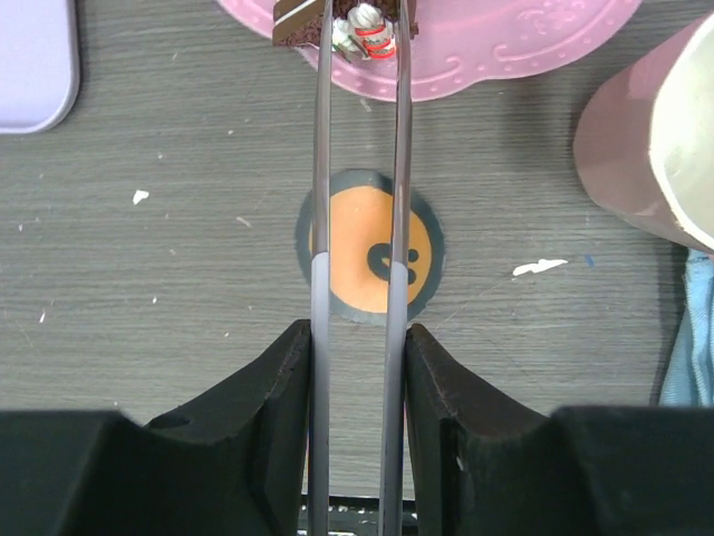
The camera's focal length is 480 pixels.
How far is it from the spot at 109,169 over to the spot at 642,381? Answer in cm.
33.2
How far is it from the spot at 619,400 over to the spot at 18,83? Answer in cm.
39.3
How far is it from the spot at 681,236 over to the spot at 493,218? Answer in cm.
11.1
